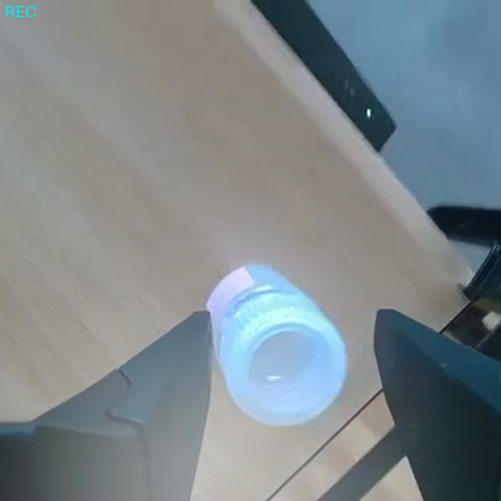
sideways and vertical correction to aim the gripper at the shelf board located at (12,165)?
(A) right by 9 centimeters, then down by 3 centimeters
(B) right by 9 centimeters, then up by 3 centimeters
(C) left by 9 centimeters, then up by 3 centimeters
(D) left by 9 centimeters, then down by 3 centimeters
C
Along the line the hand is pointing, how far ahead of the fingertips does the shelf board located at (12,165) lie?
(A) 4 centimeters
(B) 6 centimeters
B
